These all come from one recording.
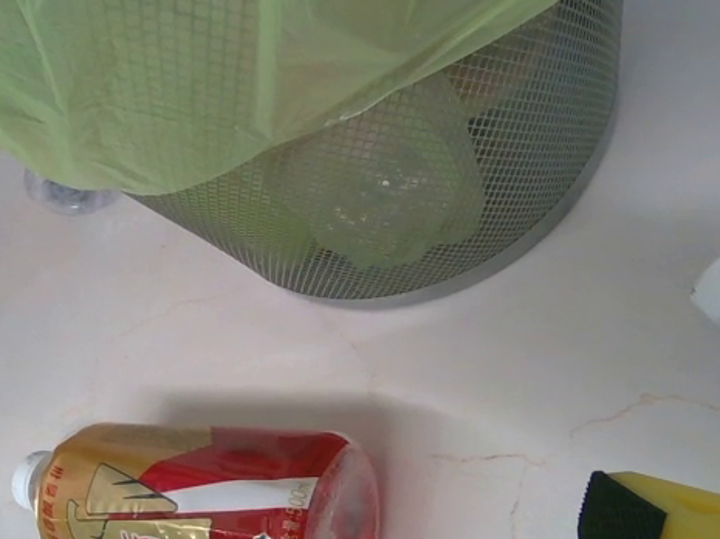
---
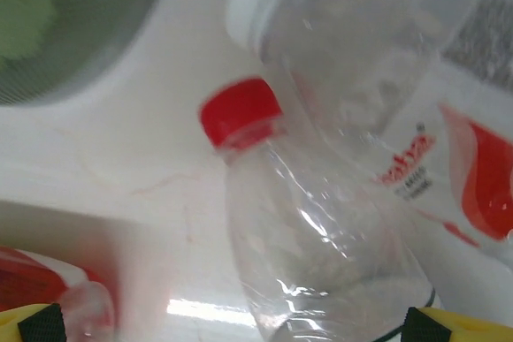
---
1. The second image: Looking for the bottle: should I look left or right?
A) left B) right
B
